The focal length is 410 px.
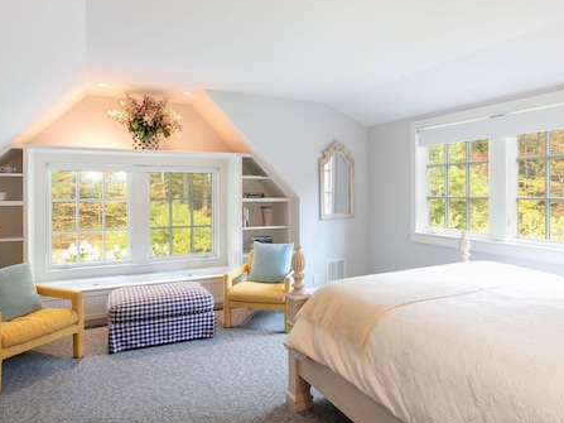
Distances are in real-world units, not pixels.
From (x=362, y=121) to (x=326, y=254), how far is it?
167cm

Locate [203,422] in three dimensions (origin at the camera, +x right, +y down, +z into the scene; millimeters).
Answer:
(-430, 1161, 2362)

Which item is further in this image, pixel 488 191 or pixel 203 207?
pixel 203 207

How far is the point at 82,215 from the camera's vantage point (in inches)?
174

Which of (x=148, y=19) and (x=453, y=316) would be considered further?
(x=148, y=19)

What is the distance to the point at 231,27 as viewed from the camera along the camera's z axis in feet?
8.52

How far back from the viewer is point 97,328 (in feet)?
13.0

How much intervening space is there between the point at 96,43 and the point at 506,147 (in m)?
3.41

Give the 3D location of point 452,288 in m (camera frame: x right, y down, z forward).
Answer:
(0.90, 0.40, 2.18)

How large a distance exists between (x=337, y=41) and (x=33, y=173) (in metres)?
3.18

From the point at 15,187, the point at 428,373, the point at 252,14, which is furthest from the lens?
the point at 15,187

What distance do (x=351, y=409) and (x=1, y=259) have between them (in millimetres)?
3700

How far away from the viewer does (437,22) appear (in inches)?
97.0

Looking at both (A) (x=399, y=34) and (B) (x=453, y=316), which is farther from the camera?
(A) (x=399, y=34)

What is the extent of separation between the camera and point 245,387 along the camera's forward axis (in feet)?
9.04

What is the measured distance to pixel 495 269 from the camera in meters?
2.61

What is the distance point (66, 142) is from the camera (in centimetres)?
427

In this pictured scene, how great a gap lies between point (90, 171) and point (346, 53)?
9.71ft

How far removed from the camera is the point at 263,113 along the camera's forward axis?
444 centimetres

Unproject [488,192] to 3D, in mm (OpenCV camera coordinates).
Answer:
(1920, -179, 3762)

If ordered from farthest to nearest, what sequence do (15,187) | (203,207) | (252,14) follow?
(203,207) > (15,187) > (252,14)

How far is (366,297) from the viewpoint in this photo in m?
2.07

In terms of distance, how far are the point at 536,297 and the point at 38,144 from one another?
4.32m
